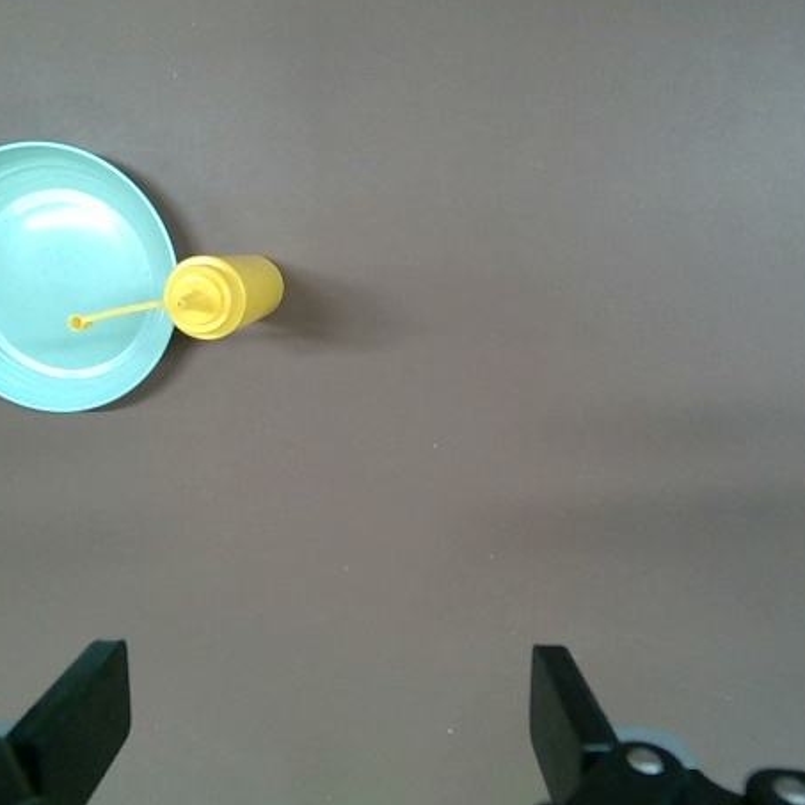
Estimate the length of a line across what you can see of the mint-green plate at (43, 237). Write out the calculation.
Actual size ≈ 19.8 cm
Edge pixels: (39, 408), (52, 144)
Size in the image = √((52 − 39)² + (408 − 144)²) = 264 px
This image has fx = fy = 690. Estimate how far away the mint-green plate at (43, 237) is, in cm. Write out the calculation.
Depth = focal length × actual size ÷ size in the image = 690 × 19.8 ÷ 264 = 51.8 cm
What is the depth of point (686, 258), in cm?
50.7
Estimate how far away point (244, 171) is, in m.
0.51
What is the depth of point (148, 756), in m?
0.63
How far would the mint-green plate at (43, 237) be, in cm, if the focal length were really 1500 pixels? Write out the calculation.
Depth = focal length × actual size ÷ size in the image = 1500 × 19.8 ÷ 264 = 112.5 cm
